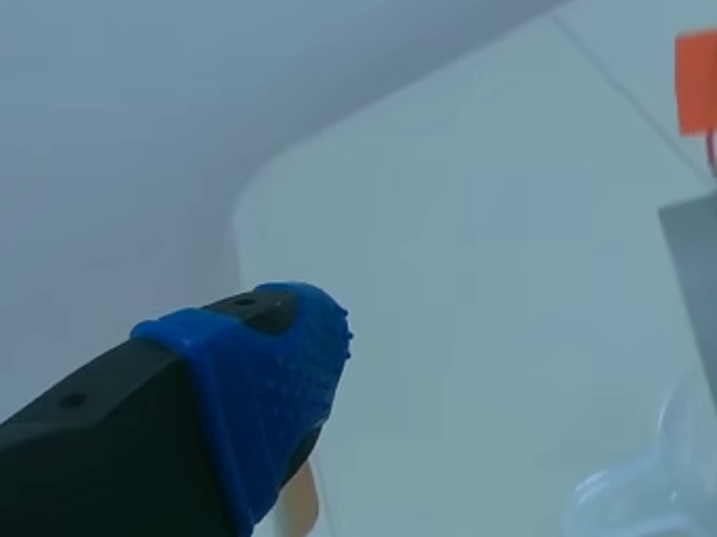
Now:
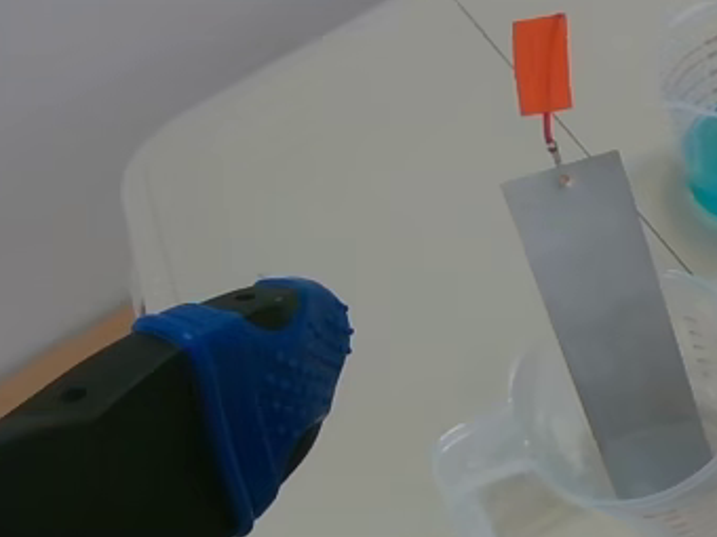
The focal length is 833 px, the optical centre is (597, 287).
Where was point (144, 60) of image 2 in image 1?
[260, 94]
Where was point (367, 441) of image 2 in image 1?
[483, 484]
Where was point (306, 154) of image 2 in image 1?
[420, 187]
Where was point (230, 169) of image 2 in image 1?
[344, 200]
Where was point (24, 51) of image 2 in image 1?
[150, 84]
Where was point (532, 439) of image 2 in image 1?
[686, 489]
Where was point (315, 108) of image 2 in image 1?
[429, 141]
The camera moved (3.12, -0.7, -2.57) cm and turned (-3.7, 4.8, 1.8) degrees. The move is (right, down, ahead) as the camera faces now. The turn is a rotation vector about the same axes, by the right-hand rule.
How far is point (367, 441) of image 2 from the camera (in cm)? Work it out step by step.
Same point in image 1: (483, 484)
Lens distortion: small
Corrected for the turn = (483, 484) rotated by (3.7, -4.8, -1.8) degrees = (418, 435)
Disparity in x = 418 - 367 = 51 px
Pixels from centre = 418 - 597 = -179 px
Depth = (focal length × move right - pixels from centre × move ahead) / disparity = (833 × 3.12 - (-179) × (-2.57)) / 51 = (2598.96 - 460.03) / 51 = 2138.93 / 51 = 41.9 cm
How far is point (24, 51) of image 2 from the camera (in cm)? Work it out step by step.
Same point in image 1: (150, 84)
Lens distortion: too large to triangulate
Estimated depth ≈ 67.1 cm
